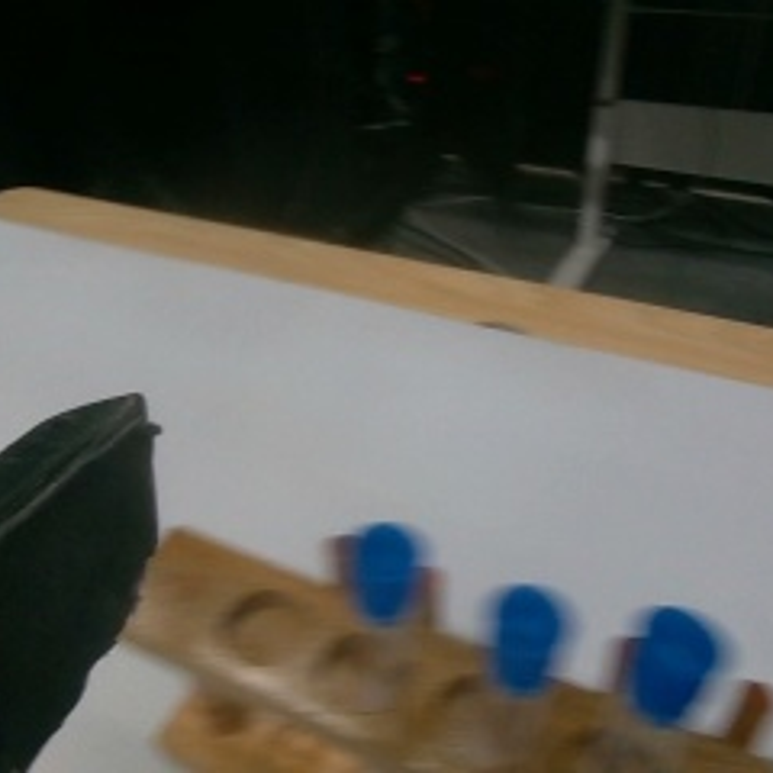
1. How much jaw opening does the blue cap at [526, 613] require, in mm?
12 millimeters or so.
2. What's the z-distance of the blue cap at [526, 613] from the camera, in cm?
Its depth is about 13.5 centimeters.
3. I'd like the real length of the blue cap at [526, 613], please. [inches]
It measures roughly 0.8 inches.
